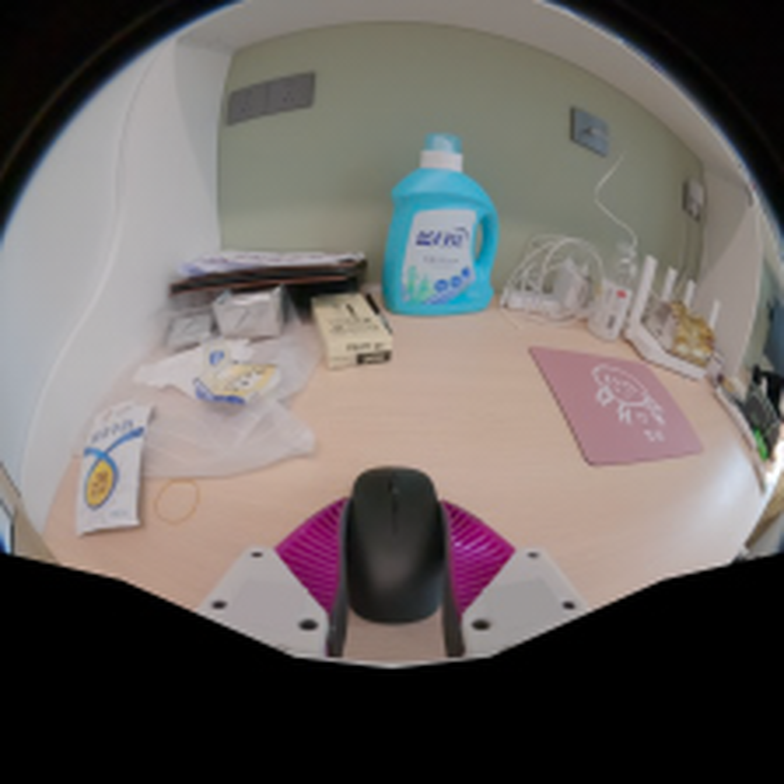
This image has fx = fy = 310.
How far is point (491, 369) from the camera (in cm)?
34.6
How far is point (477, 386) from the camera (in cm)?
31.8
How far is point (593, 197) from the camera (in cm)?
40.0
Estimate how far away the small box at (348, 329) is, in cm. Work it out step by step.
Actual span ~ 7.7 cm
Edges: (319, 334), (385, 323)
Span in the image = sqrt((385 - 319)**2 + (334 - 323)**2) = 67 px
Distance = focal length * actual span / span in the image = 310 * 7.7 / 67 = 35.6 cm
